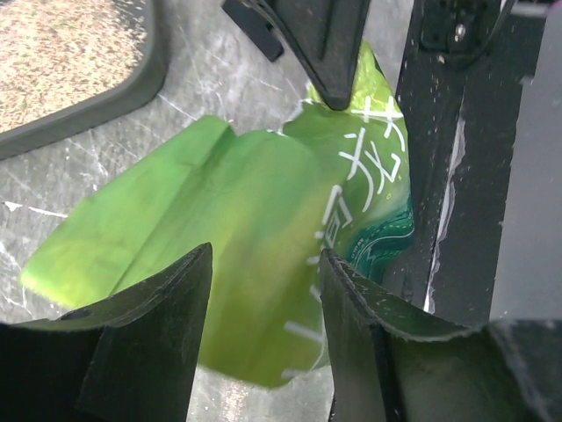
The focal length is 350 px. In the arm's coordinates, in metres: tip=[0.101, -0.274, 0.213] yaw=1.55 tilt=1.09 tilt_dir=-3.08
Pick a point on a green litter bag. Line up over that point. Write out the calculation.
Green litter bag: pixel (274, 198)
Spot straight below the gripper: (266, 254)
Gap right in the image: about 0.002 m
Gap up in the image: about 0.026 m
Image right, in the arm's axes = (cos(yaw), sin(yaw)) = (cos(1.55), sin(1.55)) = (0.021, 1.000)
Image up, in the arm's axes = (-sin(yaw), cos(yaw)) = (-1.000, 0.021)
Move = gap right * image right + gap up * image up = 0.002 * (0.021, 1.000) + 0.026 * (-1.000, 0.021) = (-0.026, 0.003) m
Goal = tip + move = (0.101, -0.274) + (-0.026, 0.003) = (0.075, -0.271) m
Distance to move = sqrt((-0.026)^2 + 0.003^2) = 0.026 m
Lined up before the move (within 0.02 m)? 0.026 >= 0.02, so no
